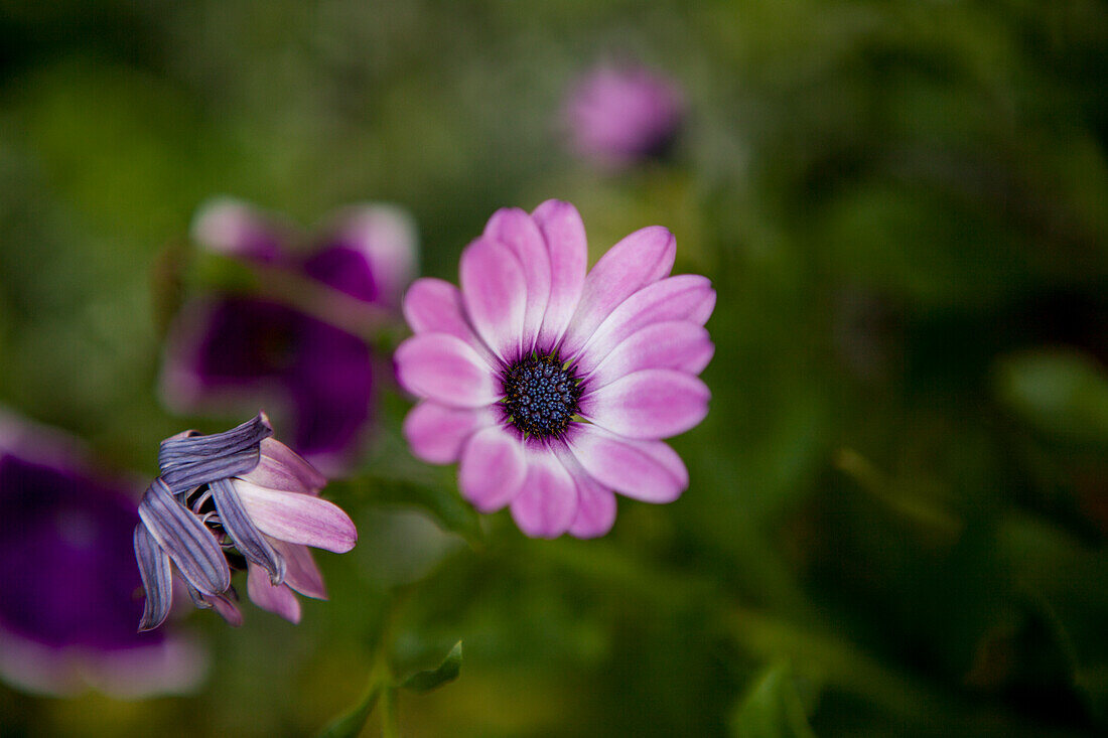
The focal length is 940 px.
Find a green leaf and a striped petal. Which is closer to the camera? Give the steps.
Green leaf: pixel (429, 502), depth ≈ 18.2 cm
Striped petal: pixel (184, 540), depth ≈ 15.7 cm
Depths: 15.7 < 18.2
Answer: striped petal
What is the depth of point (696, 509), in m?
0.24
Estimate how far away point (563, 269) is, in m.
0.15
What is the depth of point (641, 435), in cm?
14.9
